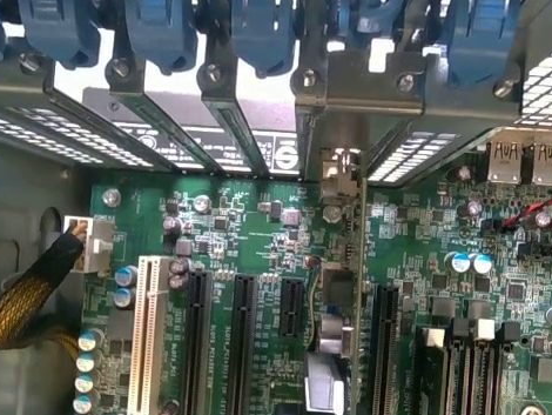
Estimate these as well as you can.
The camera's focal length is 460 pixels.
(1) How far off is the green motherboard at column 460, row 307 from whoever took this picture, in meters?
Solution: Approximately 0.200 m.
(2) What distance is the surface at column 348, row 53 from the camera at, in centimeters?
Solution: Approximately 10.0 cm.
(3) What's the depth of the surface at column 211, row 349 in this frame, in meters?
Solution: Approximately 0.204 m.
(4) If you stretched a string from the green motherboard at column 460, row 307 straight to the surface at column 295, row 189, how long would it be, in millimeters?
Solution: Approximately 90 mm.
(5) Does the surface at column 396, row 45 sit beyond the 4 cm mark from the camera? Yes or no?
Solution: Yes.
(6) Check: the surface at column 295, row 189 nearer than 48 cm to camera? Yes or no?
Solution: Yes.
